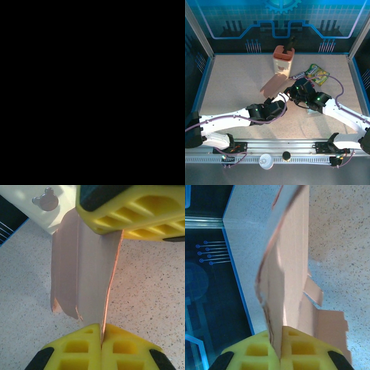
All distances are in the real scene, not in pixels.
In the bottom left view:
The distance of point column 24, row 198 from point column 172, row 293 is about 314 mm.
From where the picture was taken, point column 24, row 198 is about 282 mm away.
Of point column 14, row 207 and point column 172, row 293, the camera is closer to point column 172, row 293.
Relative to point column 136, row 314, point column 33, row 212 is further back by 53 mm.
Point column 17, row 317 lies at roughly 387 mm from the camera.
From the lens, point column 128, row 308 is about 267 mm away.
